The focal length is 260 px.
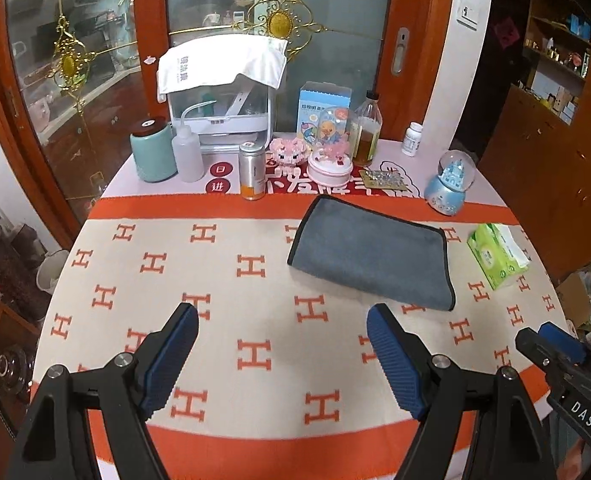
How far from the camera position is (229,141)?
0.63 meters

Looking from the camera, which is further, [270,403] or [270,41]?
[270,41]

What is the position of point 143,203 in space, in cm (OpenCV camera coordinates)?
(-33.2, -8.0, 50.4)

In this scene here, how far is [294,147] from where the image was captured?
0.56 m

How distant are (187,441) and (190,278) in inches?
10.06

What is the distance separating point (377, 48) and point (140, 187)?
2.484ft

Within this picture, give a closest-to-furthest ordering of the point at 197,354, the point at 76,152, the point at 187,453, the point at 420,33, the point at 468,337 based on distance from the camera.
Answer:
the point at 187,453
the point at 197,354
the point at 468,337
the point at 420,33
the point at 76,152

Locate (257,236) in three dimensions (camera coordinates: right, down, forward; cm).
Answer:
(-6.9, -0.7, 47.3)

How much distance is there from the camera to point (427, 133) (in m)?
0.79

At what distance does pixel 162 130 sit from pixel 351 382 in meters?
0.59

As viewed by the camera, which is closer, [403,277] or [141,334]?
[141,334]

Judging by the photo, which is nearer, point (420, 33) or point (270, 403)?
point (270, 403)

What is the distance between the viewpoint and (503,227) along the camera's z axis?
0.46 m

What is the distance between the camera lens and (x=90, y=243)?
0.42m

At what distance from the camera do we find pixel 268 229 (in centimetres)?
48.6

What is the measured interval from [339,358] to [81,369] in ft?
1.31

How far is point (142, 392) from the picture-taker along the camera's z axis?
60 millimetres

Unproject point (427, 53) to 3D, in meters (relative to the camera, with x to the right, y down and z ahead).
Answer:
(0.404, -0.549, 0.561)

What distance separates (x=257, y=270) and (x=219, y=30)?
2.072 feet

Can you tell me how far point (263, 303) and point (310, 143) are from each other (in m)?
0.45

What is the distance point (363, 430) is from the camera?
27.2 cm

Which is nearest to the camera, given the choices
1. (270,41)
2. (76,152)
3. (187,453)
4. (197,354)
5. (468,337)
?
(187,453)

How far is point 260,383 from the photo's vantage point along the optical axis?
30.9cm
